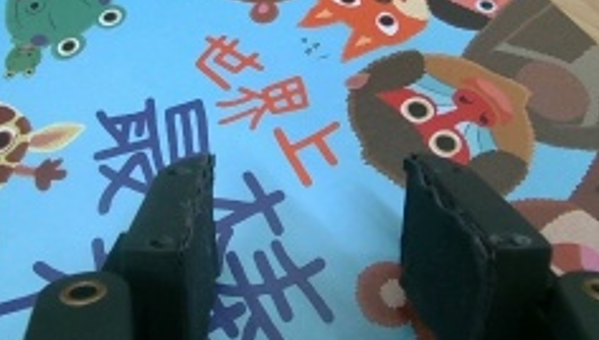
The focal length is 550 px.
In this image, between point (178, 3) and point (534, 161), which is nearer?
point (534, 161)

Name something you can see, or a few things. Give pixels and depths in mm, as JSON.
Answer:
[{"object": "animal book", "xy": [110, 117], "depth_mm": 132}]

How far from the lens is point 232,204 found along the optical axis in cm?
11.9

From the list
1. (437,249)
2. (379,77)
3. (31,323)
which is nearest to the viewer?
(31,323)

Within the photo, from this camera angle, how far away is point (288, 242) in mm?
114

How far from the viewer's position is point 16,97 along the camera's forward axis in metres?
0.136

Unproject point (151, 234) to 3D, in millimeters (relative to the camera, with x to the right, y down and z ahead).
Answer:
(-19, 8, 71)

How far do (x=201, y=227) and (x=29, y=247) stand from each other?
0.054 meters

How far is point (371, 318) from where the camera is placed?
106 mm

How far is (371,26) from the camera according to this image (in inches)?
5.73

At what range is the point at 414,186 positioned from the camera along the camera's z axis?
90mm

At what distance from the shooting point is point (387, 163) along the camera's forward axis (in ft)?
0.405

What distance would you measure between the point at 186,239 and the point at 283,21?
91mm

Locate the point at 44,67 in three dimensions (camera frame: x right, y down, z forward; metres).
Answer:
(-0.067, -0.027, 0.141)

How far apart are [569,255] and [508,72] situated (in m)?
0.048

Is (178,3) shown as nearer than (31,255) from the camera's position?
No

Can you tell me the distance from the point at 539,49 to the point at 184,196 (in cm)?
10.2

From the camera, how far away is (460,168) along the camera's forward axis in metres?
0.090
